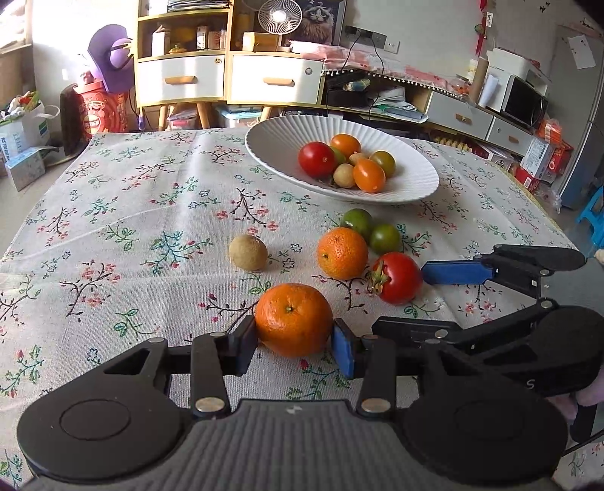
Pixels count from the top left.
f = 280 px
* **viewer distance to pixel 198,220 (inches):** 9
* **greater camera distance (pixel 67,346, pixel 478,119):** pixel 478,119
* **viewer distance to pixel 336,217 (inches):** 10
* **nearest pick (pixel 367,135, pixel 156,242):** pixel 156,242
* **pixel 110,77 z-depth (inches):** 31
